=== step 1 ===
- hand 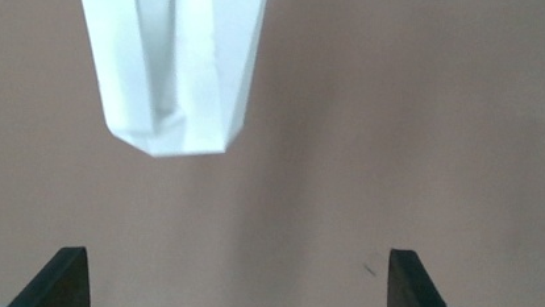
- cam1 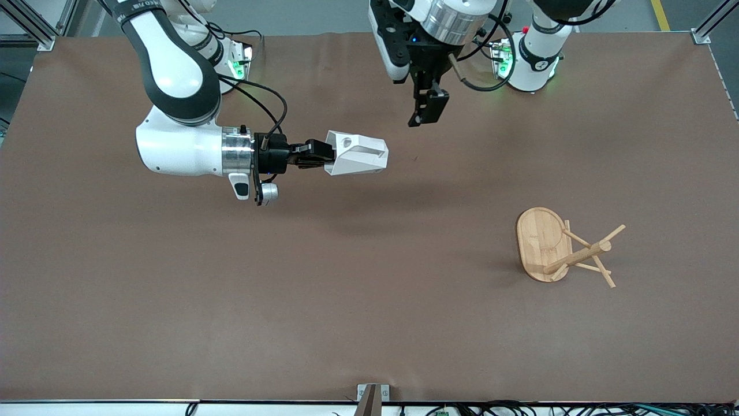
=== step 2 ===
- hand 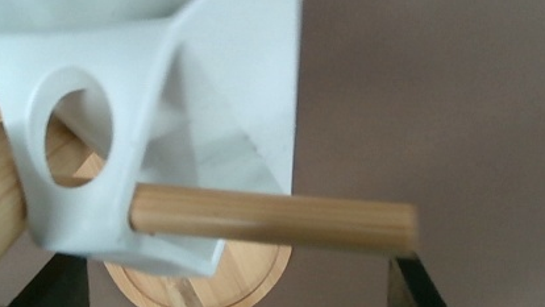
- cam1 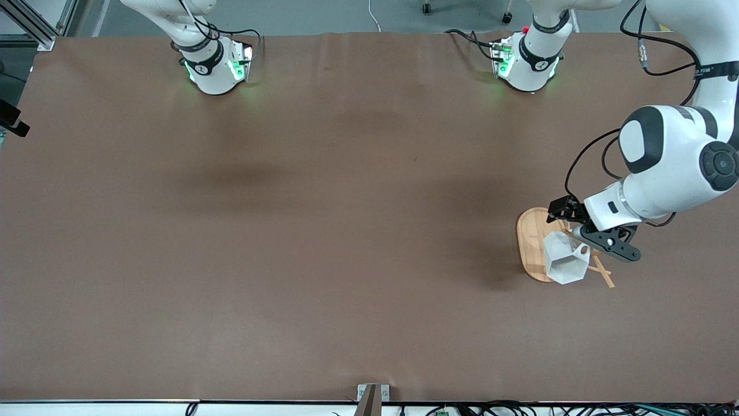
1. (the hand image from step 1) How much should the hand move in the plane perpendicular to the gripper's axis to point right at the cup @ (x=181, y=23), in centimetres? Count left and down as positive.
(2.9, -8.5)
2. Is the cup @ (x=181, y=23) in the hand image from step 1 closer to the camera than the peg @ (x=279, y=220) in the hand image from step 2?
no
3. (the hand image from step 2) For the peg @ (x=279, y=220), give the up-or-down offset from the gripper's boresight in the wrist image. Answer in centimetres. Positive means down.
-4.4
